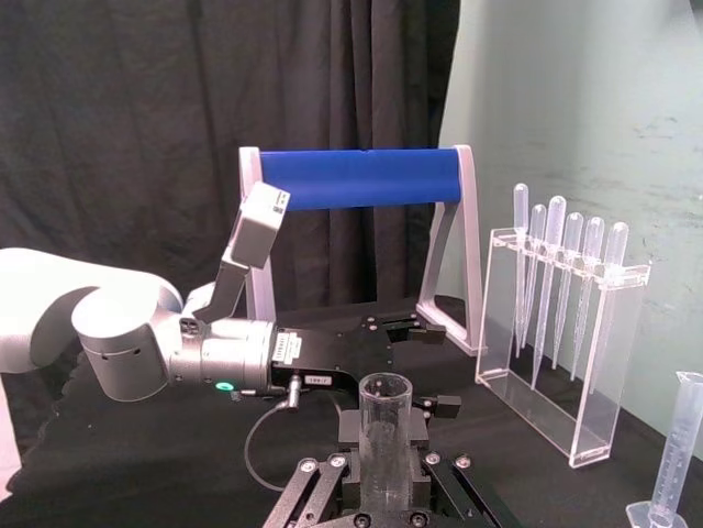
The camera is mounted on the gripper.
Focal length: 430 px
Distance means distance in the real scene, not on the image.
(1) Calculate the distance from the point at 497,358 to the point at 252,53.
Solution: My estimate is 92.0 centimeters.
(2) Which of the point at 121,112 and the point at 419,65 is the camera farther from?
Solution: The farther one is the point at 121,112.
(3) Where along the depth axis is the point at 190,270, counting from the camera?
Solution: 115.1 centimeters from the camera.
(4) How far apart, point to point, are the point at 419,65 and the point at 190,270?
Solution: It comes to 75.7 centimeters.
